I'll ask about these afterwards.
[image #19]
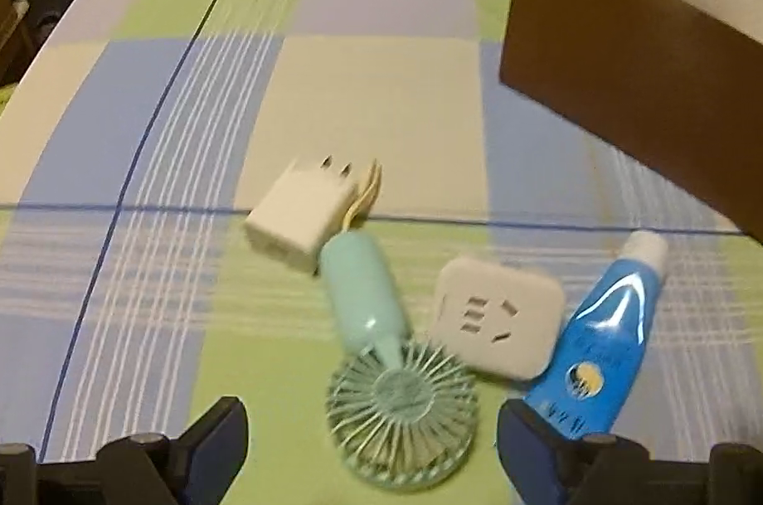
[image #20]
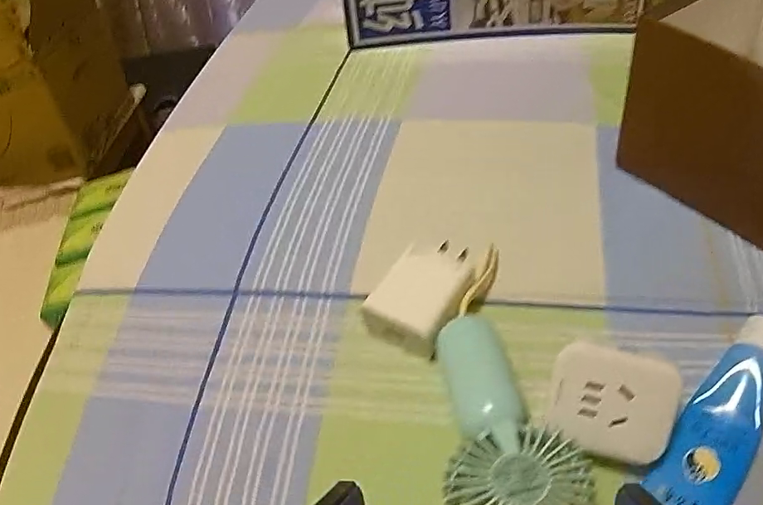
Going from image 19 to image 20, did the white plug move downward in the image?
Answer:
Yes.
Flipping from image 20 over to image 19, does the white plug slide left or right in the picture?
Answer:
Left.
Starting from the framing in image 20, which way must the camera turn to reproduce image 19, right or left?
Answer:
Right.
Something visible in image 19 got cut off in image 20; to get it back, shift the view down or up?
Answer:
Down.
